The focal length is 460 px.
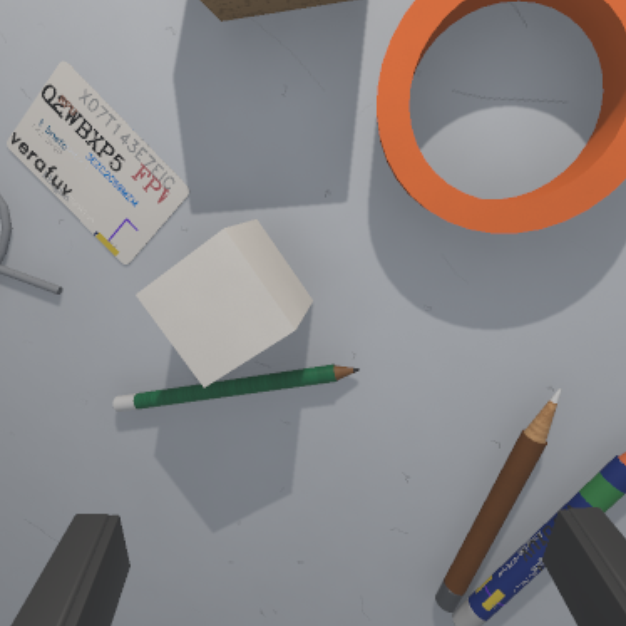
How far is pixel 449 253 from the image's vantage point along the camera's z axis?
21.1cm

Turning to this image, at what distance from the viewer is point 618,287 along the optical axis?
0.205 meters

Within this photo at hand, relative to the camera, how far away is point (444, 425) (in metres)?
0.234

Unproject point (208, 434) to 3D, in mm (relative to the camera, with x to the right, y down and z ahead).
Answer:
(-58, 67, 255)

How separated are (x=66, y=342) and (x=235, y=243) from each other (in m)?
0.140

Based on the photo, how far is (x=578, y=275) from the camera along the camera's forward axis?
20.6 cm

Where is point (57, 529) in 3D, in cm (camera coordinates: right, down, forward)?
(-16.2, 13.7, 29.1)

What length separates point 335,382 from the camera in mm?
236

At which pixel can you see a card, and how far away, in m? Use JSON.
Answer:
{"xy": [96, 164], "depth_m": 0.222}

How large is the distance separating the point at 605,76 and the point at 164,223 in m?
0.198

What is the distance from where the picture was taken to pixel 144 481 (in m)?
0.270

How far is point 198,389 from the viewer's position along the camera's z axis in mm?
240

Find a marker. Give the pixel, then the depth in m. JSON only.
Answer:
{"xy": [496, 507], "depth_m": 0.229}

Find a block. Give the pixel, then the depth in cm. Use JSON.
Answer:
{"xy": [226, 300], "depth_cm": 18.1}

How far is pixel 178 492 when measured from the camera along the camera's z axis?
269mm

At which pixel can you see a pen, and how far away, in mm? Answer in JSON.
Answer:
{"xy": [233, 387], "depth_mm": 236}
